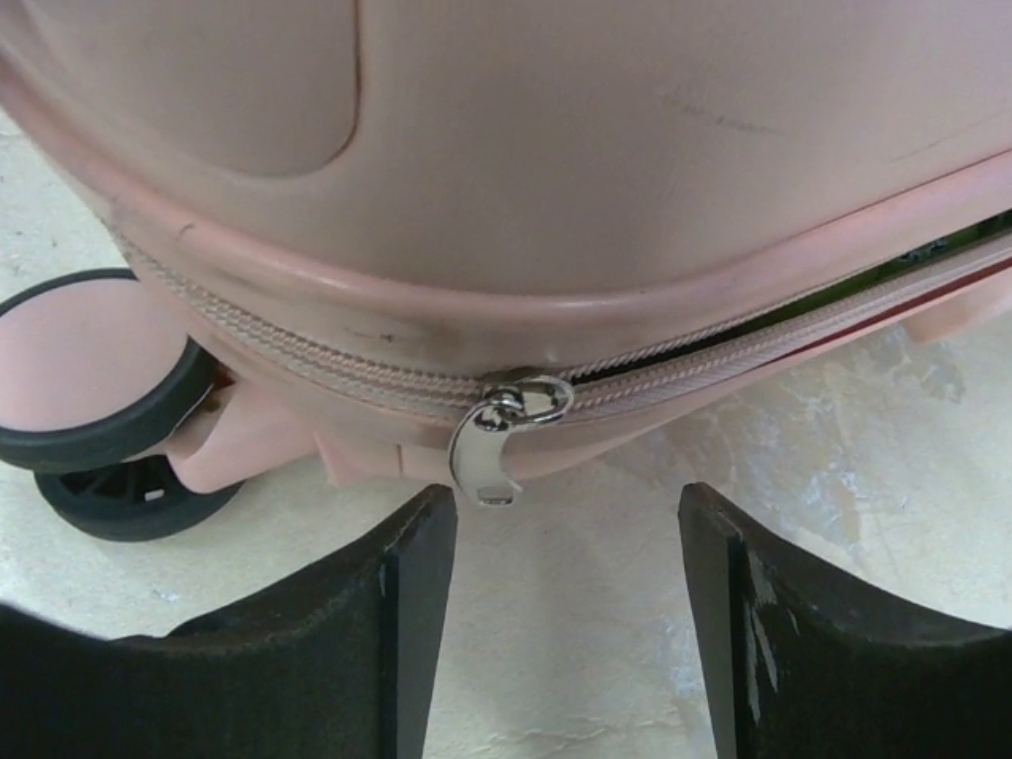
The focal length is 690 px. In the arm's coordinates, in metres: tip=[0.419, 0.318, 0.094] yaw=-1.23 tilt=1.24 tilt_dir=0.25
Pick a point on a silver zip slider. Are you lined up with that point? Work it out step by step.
Silver zip slider: pixel (523, 403)
Where the gripper would land if it went straight down: (512, 567)
Offset right in the image ≈ -0.019 m
Offset up in the image ≈ 0.004 m
Image right, in the arm's axes = (cos(yaw), sin(yaw)) = (cos(-1.23), sin(-1.23)) = (0.334, -0.942)
Image up, in the arm's axes = (-sin(yaw), cos(yaw)) = (0.942, 0.334)
Move = offset right * image right + offset up * image up = -0.019 * (0.334, -0.942) + 0.004 * (0.942, 0.334) = (-0.003, 0.019) m
New position = tip + move = (0.419, 0.318) + (-0.003, 0.019) = (0.416, 0.337) m
Distance to move = sqrt((-0.003)^2 + 0.019^2) = 0.019 m
Lined up (within 0.02 m)? 0.019 < 0.02, so yes
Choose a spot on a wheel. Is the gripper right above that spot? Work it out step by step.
Wheel: pixel (76, 374)
Where the gripper would land if it went straight down: (512, 567)
Offset right in the image ≈ -0.111 m
Offset up in the image ≈ 0.030 m
Image right, in the arm's axes = (cos(yaw), sin(yaw)) = (cos(-1.23), sin(-1.23)) = (0.334, -0.942)
Image up, in the arm's axes = (-sin(yaw), cos(yaw)) = (0.942, 0.334)
Move = offset right * image right + offset up * image up = -0.111 * (0.334, -0.942) + 0.030 * (0.942, 0.334) = (-0.009, 0.115) m
New position = tip + move = (0.419, 0.318) + (-0.009, 0.115) = (0.410, 0.433) m
Distance to move = sqrt((-0.009)^2 + 0.115^2) = 0.115 m
Lined up (within 0.02 m)? 0.115 >= 0.02, so no
